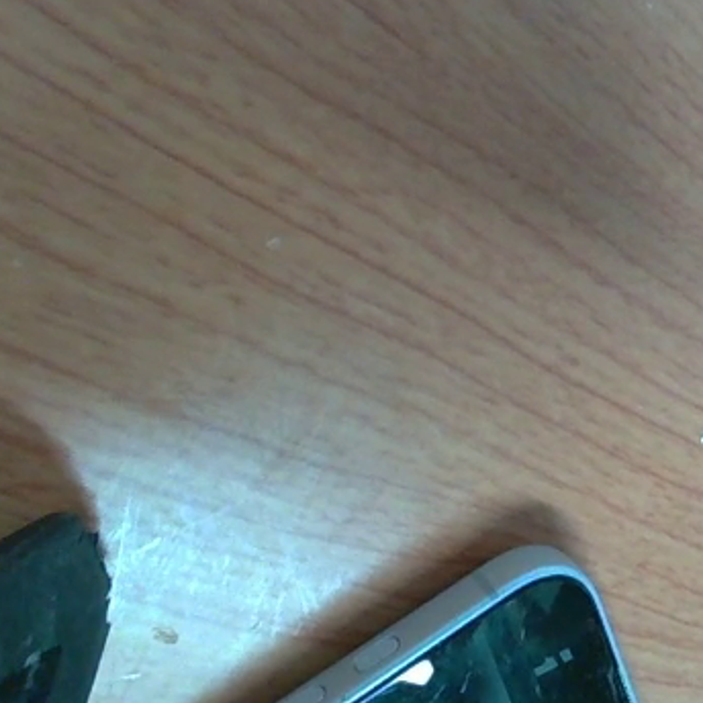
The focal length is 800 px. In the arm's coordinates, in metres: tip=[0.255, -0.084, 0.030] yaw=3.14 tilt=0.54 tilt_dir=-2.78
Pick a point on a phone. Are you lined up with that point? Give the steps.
Phone: at (505, 667)
Where the gripper would land: (395, 477)
Gap right in the picture ≈ 0.013 m
Gap up in the picture ≈ -0.032 m
Picture right, in the arm's axes = (cos(yaw), sin(yaw)) = (cos(3.14), sin(3.14)) = (-1.000, 0.002)
Picture up, in the arm's axes = (-sin(yaw), cos(yaw)) = (-0.002, -1.000)
Move = gap right * picture right + gap up * picture up = 0.013 * (-1.000, 0.002) + (-0.032) * (-0.002, -1.000) = (-0.013, 0.032) m
New position = tip + move = (0.255, -0.084) + (-0.013, 0.032) = (0.242, -0.052) m
Length of the move = sqrt((-0.013)^2 + 0.032^2) = 0.035 m
Lined up (within 0.02 m)? 0.035 >= 0.02, so no
